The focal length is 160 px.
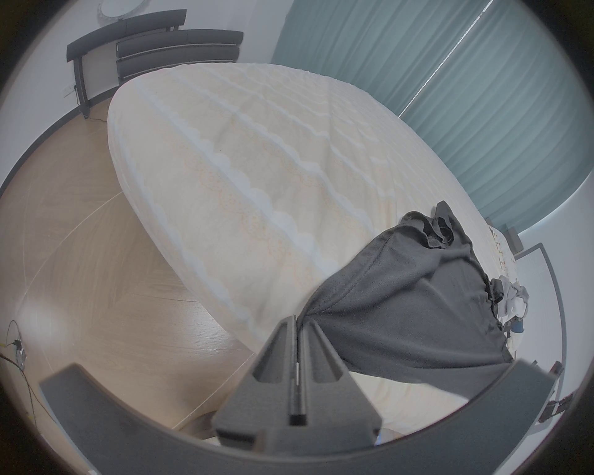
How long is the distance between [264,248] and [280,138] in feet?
0.469

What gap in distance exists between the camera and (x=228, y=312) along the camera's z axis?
10.8cm

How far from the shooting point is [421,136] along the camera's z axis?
107.3 centimetres

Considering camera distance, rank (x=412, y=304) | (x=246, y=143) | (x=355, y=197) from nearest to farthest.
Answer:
(x=412, y=304) < (x=246, y=143) < (x=355, y=197)

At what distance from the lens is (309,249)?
129mm

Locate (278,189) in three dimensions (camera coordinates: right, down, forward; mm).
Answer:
(-16, -44, 143)

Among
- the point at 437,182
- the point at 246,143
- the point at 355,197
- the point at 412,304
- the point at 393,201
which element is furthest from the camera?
the point at 437,182

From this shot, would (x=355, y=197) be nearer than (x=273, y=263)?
No

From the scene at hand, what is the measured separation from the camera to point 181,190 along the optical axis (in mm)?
115

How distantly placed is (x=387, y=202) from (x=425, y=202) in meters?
0.156

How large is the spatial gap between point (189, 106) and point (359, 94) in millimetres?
942

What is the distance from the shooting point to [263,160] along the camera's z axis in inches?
5.98

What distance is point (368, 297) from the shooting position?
118 millimetres

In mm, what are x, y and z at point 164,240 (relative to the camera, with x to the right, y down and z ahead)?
(-129, 3, 130)

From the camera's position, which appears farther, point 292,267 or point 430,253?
point 430,253

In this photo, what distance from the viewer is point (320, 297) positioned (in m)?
0.109

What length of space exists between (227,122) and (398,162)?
34.1cm

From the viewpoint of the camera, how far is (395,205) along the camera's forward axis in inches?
8.03

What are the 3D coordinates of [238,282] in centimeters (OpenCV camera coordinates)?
(-4.1, 3.2, 10.7)

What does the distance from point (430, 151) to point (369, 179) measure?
97.9 centimetres

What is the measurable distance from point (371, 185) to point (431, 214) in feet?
0.570

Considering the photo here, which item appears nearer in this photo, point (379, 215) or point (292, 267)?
point (292, 267)

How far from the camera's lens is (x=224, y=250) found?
11.0 centimetres
